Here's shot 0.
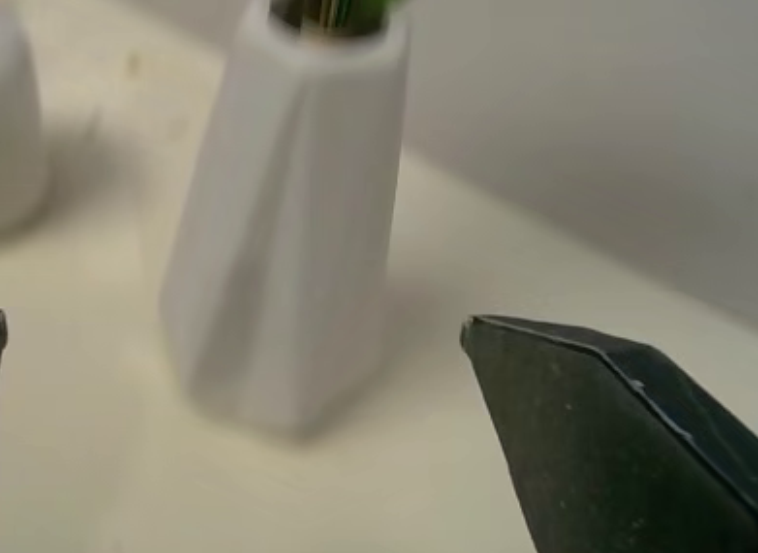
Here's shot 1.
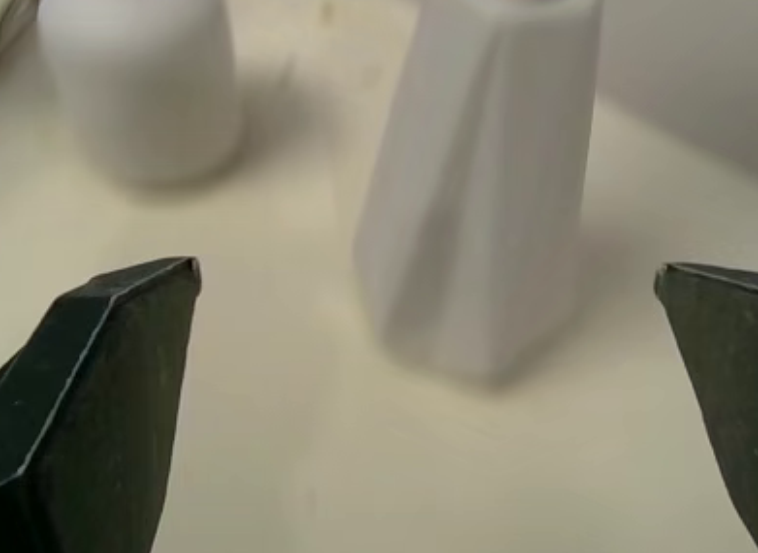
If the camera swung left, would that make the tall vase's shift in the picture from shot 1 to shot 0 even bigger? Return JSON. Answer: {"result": "no"}
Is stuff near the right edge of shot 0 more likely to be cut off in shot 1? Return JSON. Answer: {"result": "yes"}
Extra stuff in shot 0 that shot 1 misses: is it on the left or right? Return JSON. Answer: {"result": "right"}
